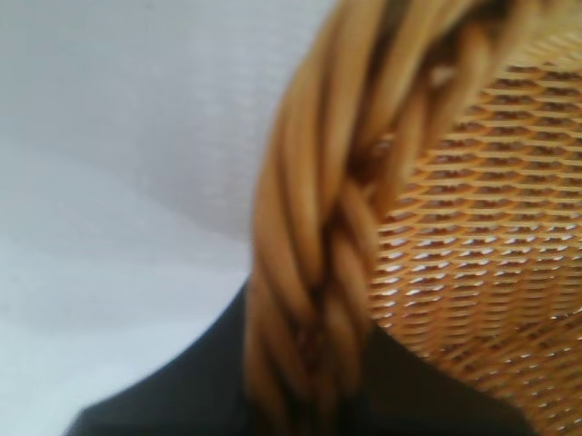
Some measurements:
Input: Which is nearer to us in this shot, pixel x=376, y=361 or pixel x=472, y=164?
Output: pixel x=376, y=361
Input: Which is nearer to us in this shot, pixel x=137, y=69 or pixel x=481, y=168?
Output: pixel x=481, y=168
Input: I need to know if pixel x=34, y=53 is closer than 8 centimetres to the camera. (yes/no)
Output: no
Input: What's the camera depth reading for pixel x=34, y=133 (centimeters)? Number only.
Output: 17.1
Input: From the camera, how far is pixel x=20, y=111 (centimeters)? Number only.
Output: 16.7
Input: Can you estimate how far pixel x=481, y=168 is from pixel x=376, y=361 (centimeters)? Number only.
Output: 9.3
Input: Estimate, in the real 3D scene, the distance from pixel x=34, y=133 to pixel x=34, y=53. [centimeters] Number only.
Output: 2.8
